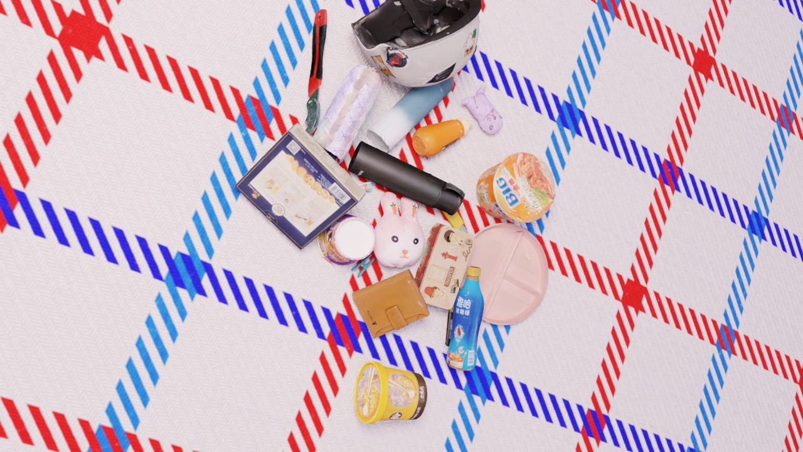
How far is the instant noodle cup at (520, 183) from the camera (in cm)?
127.0
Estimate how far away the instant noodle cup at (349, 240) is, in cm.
114.7
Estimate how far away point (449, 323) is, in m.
1.25
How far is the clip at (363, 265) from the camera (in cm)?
119.8
